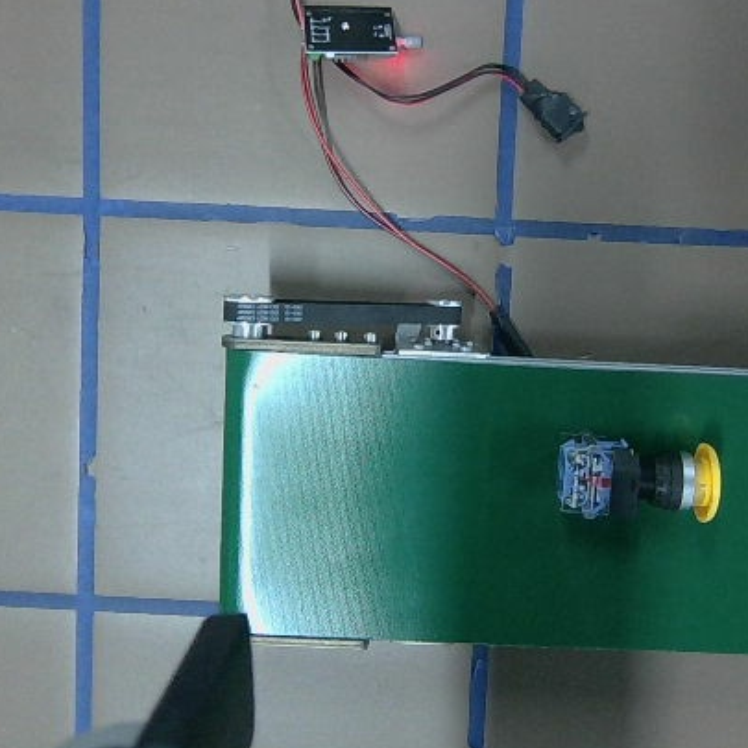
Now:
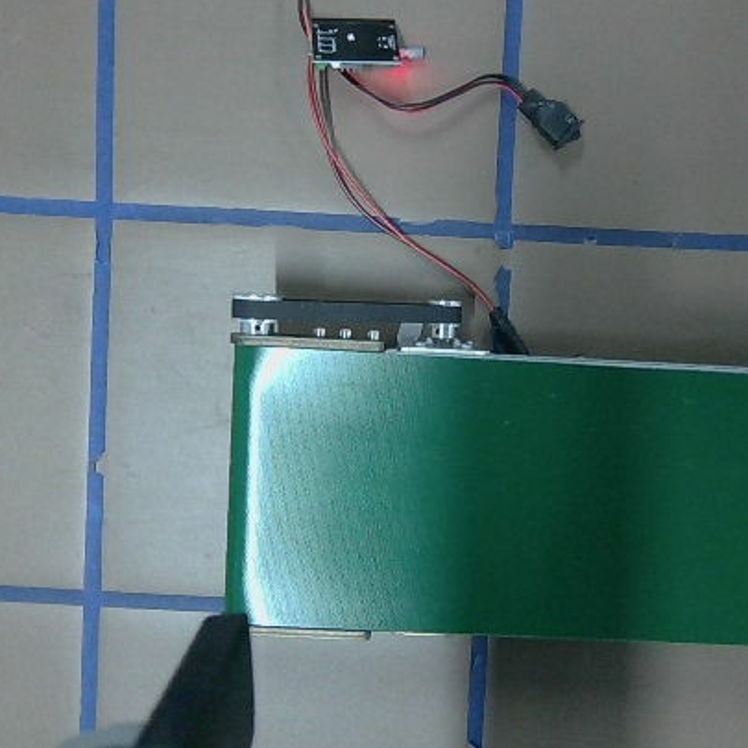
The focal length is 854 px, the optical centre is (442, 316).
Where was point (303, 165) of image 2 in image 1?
[297, 159]
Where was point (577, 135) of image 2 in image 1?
[580, 127]
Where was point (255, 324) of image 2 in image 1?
[248, 326]
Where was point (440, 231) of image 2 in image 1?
[439, 228]
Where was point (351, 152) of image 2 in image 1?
[347, 146]
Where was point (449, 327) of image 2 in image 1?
[448, 328]
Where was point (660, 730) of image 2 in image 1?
[663, 735]
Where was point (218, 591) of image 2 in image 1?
[213, 596]
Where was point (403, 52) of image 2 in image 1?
[400, 41]
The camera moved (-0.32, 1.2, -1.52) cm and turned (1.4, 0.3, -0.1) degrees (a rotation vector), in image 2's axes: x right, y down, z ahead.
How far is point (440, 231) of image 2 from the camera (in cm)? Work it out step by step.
In image 1: (439, 228)
Lens distortion: small
Corrected for the turn = (439, 228) rotated by (-1.4, -0.3, 0.1) degrees = (435, 249)
Disparity in y = 249 − 231 = 18 px
Pixels from centre = 249 − 316 = -67 px
Depth = (focal length × move down − pixels from centre × move ahead) ÷ disparity = (854 × 1.2 − (-67) × (-1.52)) ÷ 18 = (1024.8 − 101.84) ÷ 18 = 922.96 ÷ 18 = 51.3 cm
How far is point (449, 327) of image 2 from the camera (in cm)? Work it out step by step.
In image 1: (448, 328)
Lens distortion: small
Corrected for the turn = (448, 328) rotated by (-1.4, -0.3, 0.1) degrees = (443, 349)
Disparity in y = 349 − 327 = 22 px
Pixels from centre = 349 − 316 = 33 px
Depth = (focal length × move down − pixels from centre × move ahead) ÷ disparity = (854 × 1.2 − 33 × (-1.52)) ÷ 22 = (1024.8 − (-50.16)) ÷ 22 = 1074.96 ÷ 22 = 48.9 cm
